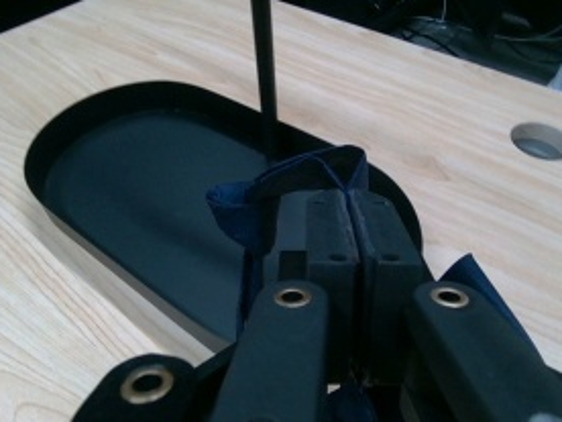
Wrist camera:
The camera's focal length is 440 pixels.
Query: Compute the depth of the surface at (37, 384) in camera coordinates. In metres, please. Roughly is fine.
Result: 0.24 m.
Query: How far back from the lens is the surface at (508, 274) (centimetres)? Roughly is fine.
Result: 27 cm.
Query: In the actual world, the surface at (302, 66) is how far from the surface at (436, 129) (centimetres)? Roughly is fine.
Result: 15 cm.
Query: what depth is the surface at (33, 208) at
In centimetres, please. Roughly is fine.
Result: 33 cm.
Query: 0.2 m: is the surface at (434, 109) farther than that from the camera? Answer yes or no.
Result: Yes.
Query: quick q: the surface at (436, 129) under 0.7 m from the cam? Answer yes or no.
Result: Yes.
